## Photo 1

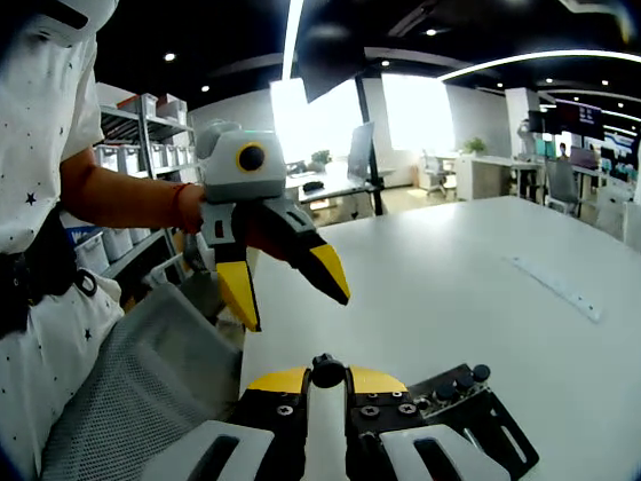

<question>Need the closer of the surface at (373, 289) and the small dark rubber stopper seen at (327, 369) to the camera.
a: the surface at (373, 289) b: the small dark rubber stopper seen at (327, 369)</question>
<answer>b</answer>
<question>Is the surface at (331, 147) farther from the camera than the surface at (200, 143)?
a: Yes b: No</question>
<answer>a</answer>
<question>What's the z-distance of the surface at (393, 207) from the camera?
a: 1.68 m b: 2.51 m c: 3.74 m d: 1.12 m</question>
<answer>c</answer>
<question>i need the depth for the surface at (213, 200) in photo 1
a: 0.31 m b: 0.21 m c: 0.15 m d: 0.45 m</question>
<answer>b</answer>
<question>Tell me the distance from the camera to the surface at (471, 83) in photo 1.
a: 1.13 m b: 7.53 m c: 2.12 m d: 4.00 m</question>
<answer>d</answer>
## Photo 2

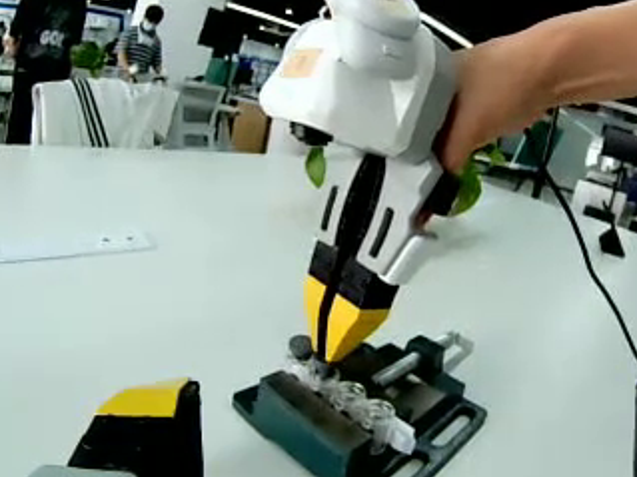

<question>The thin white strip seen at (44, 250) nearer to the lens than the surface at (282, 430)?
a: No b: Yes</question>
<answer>a</answer>
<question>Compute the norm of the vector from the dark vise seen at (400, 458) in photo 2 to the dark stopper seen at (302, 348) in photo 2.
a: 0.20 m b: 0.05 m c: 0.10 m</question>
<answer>c</answer>
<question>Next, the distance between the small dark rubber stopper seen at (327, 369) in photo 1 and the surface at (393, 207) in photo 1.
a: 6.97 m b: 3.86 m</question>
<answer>b</answer>
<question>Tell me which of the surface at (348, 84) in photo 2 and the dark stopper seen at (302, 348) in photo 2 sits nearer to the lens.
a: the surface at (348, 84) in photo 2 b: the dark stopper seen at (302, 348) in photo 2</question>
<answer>a</answer>
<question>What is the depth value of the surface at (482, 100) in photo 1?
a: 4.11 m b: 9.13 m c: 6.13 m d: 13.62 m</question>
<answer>a</answer>
